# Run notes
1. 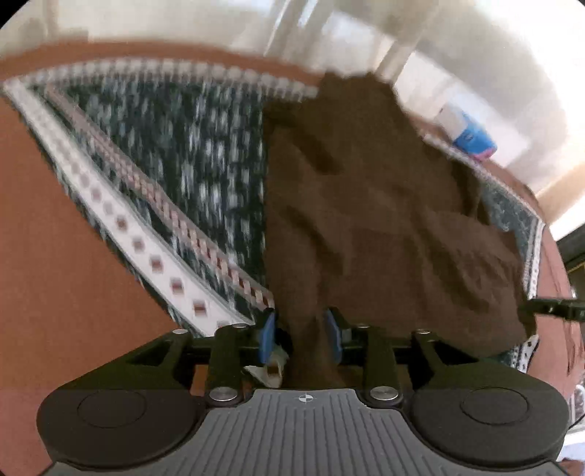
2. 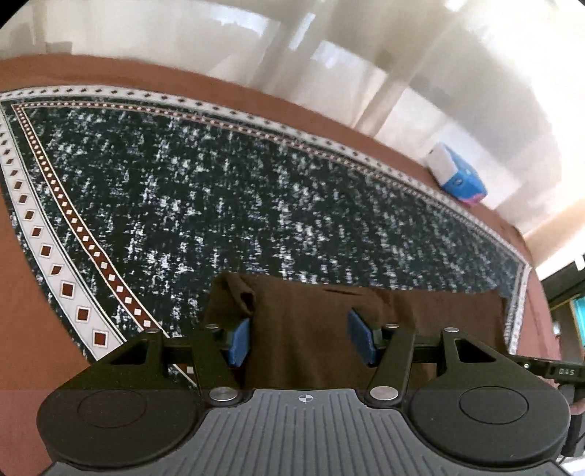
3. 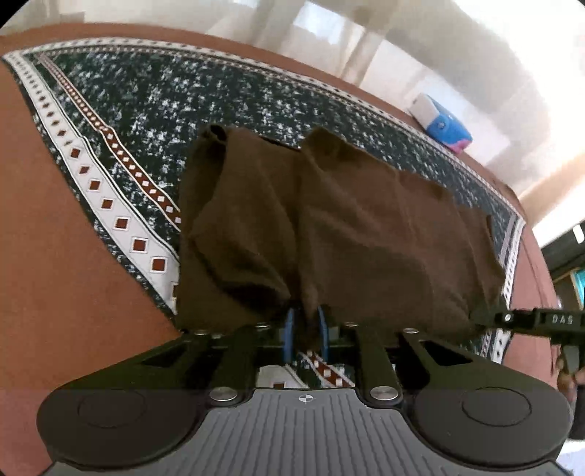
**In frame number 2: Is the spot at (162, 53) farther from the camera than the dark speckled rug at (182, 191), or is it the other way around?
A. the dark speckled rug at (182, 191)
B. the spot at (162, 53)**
B

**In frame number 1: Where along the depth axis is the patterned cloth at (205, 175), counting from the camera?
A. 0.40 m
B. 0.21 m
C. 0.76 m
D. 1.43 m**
B

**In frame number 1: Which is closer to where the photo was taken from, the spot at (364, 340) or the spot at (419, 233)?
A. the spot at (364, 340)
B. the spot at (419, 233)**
A

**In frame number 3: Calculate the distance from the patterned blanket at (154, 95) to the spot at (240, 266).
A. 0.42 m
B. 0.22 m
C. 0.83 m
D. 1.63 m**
B

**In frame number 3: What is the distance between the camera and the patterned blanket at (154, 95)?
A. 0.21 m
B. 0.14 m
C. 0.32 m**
A

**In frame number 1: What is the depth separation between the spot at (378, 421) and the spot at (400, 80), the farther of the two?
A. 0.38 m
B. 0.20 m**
A

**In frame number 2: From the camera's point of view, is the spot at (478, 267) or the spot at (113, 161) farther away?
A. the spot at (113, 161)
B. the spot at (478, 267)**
B

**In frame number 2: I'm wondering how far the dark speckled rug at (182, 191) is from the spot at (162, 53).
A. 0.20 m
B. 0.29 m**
B

